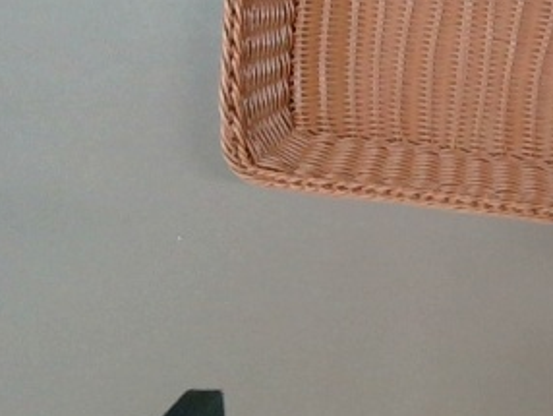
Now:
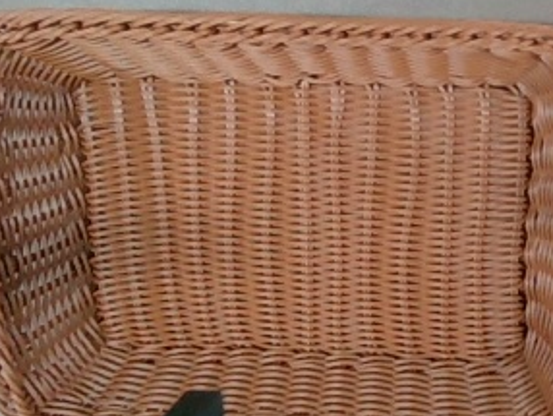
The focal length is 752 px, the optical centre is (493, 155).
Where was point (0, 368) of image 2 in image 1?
[233, 123]
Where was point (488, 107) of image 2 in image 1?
out of view
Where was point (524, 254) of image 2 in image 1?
out of view
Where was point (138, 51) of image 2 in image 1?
out of view
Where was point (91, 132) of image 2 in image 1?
out of view
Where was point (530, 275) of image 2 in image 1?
out of view
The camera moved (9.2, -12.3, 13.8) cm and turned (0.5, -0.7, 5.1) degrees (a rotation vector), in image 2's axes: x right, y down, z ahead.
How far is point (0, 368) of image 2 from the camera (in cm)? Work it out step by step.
In image 1: (233, 123)
Lens distortion: too large to triangulate
Depth: about 42.3 cm
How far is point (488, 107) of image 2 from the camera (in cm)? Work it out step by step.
In image 1: out of view, so can't triangulate
Depth: about 44.4 cm
